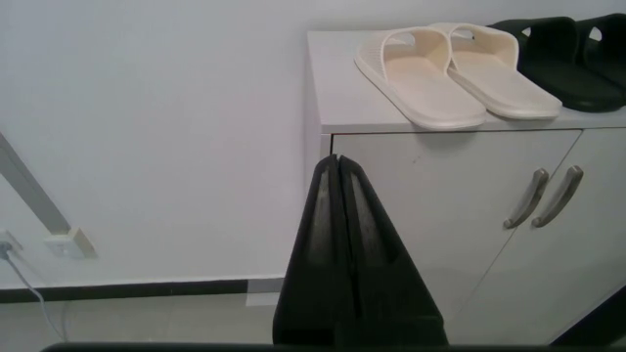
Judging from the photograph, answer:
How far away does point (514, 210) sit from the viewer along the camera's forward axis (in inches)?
13.43

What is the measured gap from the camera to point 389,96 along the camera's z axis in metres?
0.263

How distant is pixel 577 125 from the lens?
0.275 meters

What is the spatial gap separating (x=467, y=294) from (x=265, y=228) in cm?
38.7

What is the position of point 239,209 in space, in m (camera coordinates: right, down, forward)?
(-0.142, 0.056, 0.625)

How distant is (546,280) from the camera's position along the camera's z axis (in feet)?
1.470

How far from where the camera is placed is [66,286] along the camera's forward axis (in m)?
0.734

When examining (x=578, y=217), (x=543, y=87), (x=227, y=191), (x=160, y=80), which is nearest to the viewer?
(x=543, y=87)

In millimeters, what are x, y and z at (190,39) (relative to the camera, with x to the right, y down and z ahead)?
(-165, -193, 431)

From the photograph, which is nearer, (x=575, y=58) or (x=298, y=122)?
(x=575, y=58)

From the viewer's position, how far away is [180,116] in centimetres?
49.7

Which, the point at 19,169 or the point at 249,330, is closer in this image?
the point at 19,169

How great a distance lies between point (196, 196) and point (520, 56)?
1.744 ft

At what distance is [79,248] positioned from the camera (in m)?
0.633

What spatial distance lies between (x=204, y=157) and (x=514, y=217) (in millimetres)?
459

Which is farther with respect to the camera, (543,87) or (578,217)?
(578,217)

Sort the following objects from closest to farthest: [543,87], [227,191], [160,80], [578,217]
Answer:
[543,87] < [578,217] < [160,80] < [227,191]

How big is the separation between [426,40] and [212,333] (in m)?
0.740

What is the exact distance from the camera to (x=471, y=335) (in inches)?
22.12

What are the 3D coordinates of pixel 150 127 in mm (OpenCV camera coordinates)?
(-255, -85, 502)

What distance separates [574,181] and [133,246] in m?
0.740

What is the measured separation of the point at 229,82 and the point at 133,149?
0.664ft

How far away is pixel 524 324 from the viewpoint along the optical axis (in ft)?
1.778
